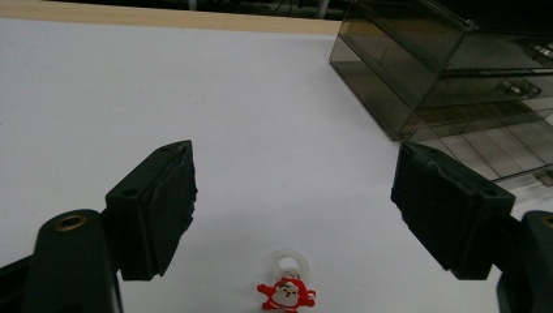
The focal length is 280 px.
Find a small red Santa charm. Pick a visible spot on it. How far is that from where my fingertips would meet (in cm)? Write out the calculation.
Where the fingertips would meet: pixel (301, 161), depth ≈ 11.2 cm
Small red Santa charm: pixel (288, 295), depth ≈ 13.8 cm
Ahead = object depth - fingertip depth = 13.8 - 11.2 = 2.6 cm
Right of the fingertips ≈ -0.4 cm
Down from the fingertips ≈ 6.6 cm
Total distance = sqrt(ahead^2 + right^2 + down^2) = sqrt(2.6^2 + (-0.4)^2 + 6.6^2) = 7.1 cm
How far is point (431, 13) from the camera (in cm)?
20.7
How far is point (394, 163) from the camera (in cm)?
23.8
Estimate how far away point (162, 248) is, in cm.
7.6
